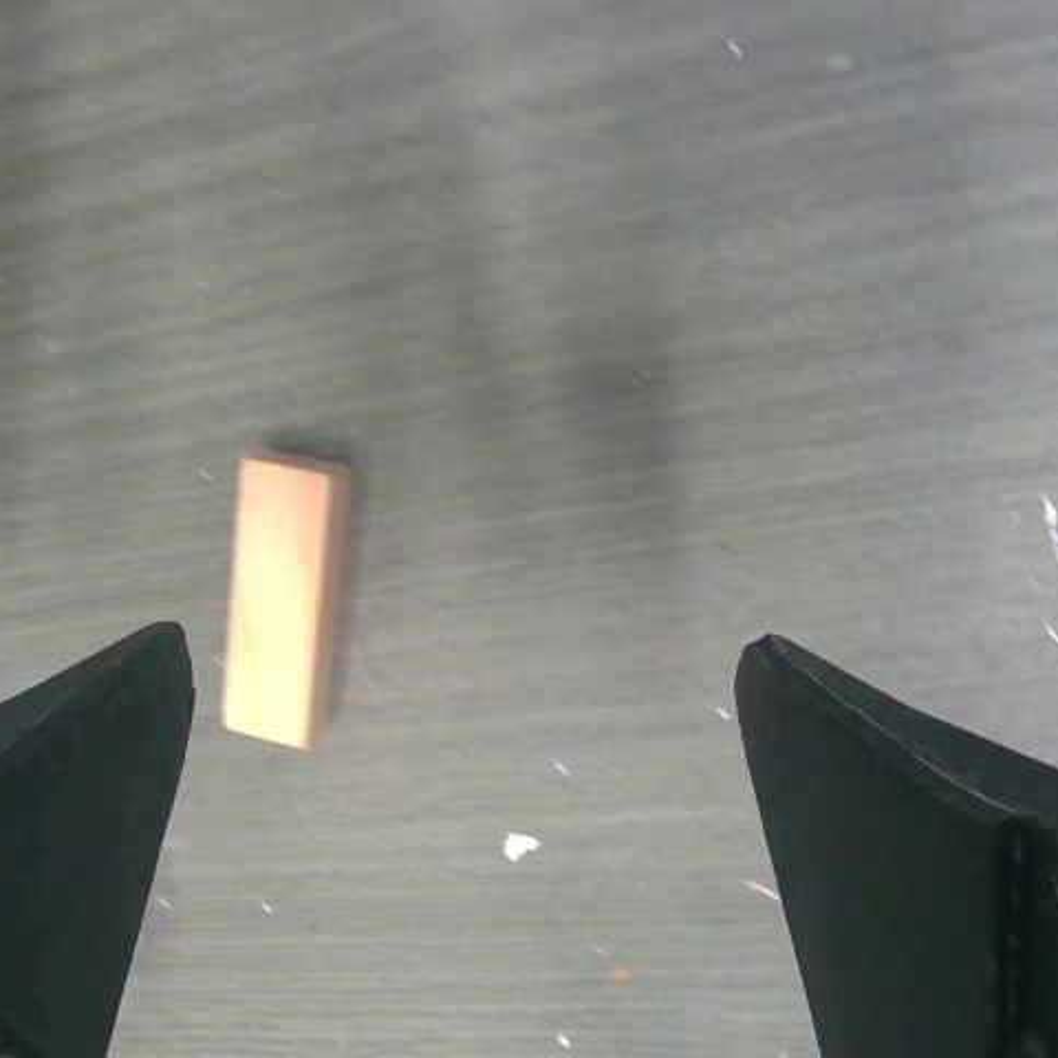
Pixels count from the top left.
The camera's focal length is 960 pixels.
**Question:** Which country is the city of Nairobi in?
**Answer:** Nairobi is in Kenya.

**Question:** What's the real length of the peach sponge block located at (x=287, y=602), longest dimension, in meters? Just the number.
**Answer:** 0.077

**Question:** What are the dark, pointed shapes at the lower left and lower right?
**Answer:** They are the fingers of a gripper.

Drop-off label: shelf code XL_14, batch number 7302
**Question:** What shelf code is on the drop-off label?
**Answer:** XL_14

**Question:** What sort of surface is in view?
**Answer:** A grey, streaked flat surface with white marks

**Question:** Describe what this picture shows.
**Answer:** A small, light orange-tan rectangular block lies on a grey, streaked surface dotted with white marks, with two dark gripper fingers reaching in from the lower corners.

